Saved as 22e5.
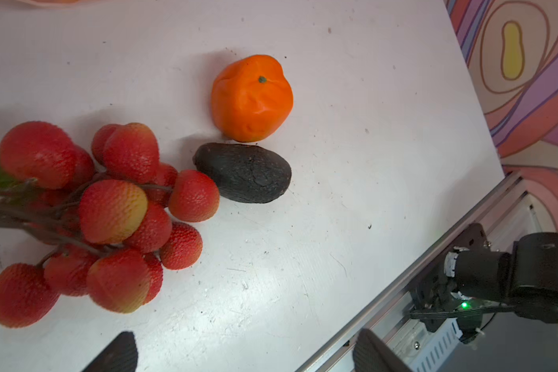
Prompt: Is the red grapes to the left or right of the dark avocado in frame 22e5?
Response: Left

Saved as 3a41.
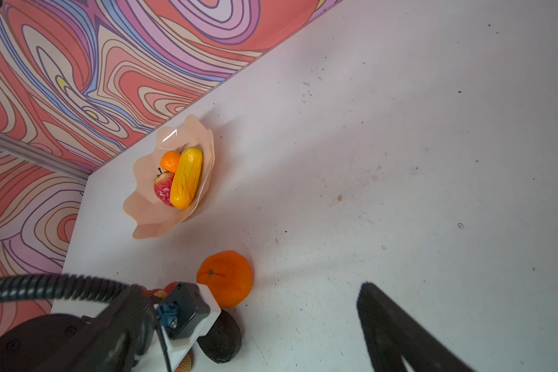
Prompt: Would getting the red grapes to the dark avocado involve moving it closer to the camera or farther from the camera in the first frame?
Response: Farther

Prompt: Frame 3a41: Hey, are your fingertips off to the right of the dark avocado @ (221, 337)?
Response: Yes

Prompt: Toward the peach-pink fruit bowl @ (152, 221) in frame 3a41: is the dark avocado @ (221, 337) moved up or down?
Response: Up

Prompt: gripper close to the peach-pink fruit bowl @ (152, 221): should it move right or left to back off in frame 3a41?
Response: Right

